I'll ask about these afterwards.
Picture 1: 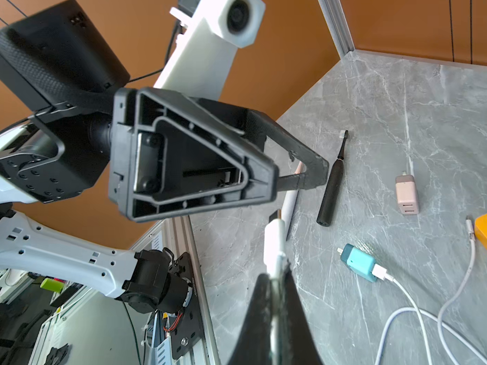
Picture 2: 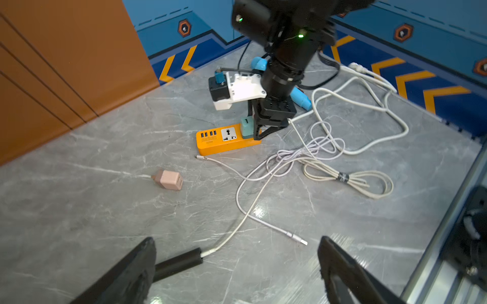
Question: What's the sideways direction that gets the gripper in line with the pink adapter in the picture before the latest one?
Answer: right

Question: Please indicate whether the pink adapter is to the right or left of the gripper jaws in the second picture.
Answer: left

